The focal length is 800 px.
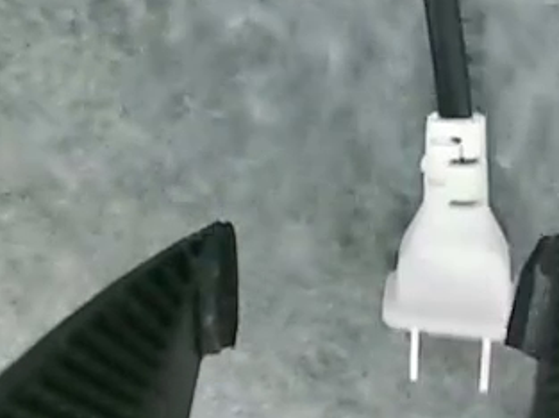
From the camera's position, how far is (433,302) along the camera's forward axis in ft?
0.470

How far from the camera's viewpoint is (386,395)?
0.171 metres

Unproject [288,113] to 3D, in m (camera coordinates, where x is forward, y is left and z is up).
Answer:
(0.146, -0.002, 0.017)

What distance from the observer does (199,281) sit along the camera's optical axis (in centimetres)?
11.5

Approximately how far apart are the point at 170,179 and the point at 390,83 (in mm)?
50

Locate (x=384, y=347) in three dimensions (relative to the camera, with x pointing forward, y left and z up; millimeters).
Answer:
(166, -21, -28)

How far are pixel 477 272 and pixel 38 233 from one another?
0.095m

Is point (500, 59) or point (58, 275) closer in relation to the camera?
point (500, 59)

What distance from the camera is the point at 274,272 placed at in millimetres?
164

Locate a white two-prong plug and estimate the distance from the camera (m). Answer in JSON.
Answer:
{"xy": [450, 265], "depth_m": 0.139}

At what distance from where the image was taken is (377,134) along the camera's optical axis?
14.3 centimetres

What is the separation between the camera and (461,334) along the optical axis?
0.145 meters

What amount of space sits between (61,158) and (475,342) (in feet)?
0.297

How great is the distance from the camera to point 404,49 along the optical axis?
13.4 cm

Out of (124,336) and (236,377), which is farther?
(236,377)

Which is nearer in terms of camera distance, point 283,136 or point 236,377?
point 283,136

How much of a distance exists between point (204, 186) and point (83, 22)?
0.128 feet

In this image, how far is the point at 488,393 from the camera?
16.3 centimetres
